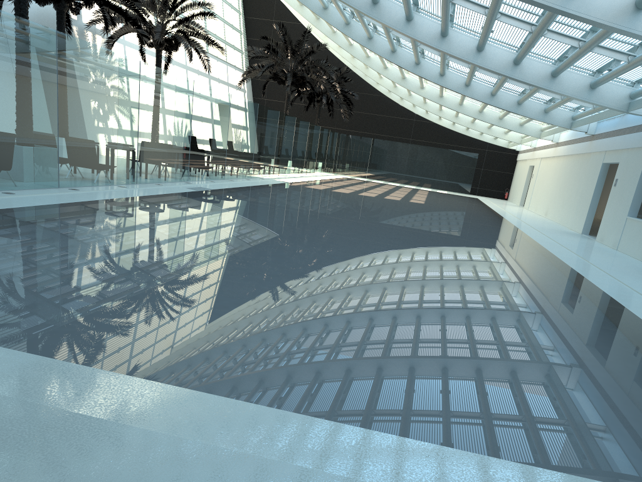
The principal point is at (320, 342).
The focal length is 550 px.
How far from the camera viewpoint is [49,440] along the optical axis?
2385mm

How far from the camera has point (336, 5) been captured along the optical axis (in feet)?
56.1

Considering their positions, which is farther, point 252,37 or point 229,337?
point 252,37

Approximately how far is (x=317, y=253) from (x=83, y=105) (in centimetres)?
613

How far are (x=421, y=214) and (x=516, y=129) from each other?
11345mm

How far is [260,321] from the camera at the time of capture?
4531 mm

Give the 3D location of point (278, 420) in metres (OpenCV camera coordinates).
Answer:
(-0.23, 0.42, 2.94)

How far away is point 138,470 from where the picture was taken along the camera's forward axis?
2.27 m

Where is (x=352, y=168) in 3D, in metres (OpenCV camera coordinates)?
(2.18, -11.97, 37.58)

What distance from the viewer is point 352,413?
10.4 ft

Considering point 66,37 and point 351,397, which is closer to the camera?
point 351,397

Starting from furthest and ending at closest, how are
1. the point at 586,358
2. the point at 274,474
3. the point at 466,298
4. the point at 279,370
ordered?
the point at 466,298 → the point at 586,358 → the point at 279,370 → the point at 274,474

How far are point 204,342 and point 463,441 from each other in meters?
1.92

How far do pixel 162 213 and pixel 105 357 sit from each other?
6580 millimetres

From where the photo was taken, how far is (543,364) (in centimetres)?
452

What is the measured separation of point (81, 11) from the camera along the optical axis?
66.1 feet

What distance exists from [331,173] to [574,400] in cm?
3466

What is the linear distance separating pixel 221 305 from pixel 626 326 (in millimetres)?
4672

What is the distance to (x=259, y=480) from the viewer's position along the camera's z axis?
233 cm

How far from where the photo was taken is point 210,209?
1088cm

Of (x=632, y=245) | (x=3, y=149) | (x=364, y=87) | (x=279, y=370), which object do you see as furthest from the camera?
(x=364, y=87)

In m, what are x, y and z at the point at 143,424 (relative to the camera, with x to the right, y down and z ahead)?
(-0.86, 0.40, 2.66)

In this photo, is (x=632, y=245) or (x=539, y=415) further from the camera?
(x=632, y=245)
